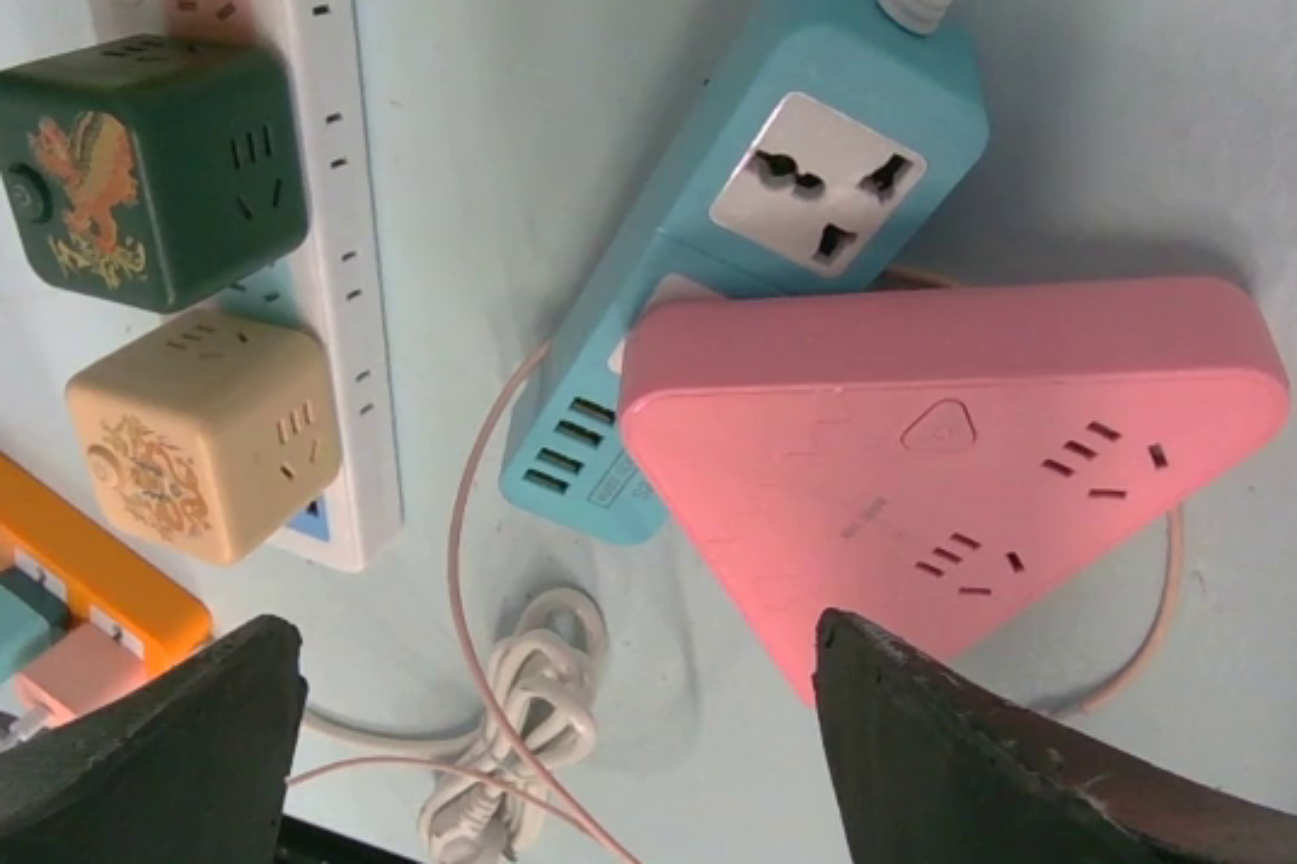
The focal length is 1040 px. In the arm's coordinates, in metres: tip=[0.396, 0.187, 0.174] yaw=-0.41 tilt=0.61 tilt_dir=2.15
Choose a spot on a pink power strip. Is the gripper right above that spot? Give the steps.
Pink power strip: at (903, 446)
Where the gripper would land: (785, 382)
Offset right in the image ~ 0.024 m
Offset up in the image ~ -0.015 m
Image right, in the arm's axes = (cos(yaw), sin(yaw)) = (cos(-0.41), sin(-0.41)) = (0.917, -0.399)
Image up, in the arm's axes = (-sin(yaw), cos(yaw)) = (0.399, 0.917)
Move = offset right * image right + offset up * image up = 0.024 * (0.917, -0.399) + (-0.015) * (0.399, 0.917) = (0.016, -0.023) m
New position = tip + move = (0.396, 0.187) + (0.016, -0.023) = (0.412, 0.164) m
Distance to move = sqrt(0.016**2 + (-0.023)**2) = 0.028 m
Lined up (within 0.02 m)? 0.028 >= 0.02, so no
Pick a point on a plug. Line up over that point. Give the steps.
Plug: at (826, 148)
Where the gripper would land: (785, 382)
Offset right in the image ~ -0.004 m
Offset up in the image ~ 0.043 m
Image right, in the arm's axes = (cos(yaw), sin(yaw)) = (cos(-0.41), sin(-0.41)) = (0.917, -0.399)
Image up, in the arm's axes = (-sin(yaw), cos(yaw)) = (0.399, 0.917)
Move = offset right * image right + offset up * image up = -0.004 * (0.917, -0.399) + 0.043 * (0.399, 0.917) = (0.013, 0.041) m
New position = tip + move = (0.396, 0.187) + (0.013, 0.041) = (0.409, 0.228) m
Distance to move = sqrt(0.013**2 + 0.041**2) = 0.043 m
Already lined up (within 0.02 m)? 0.043 >= 0.02, so no
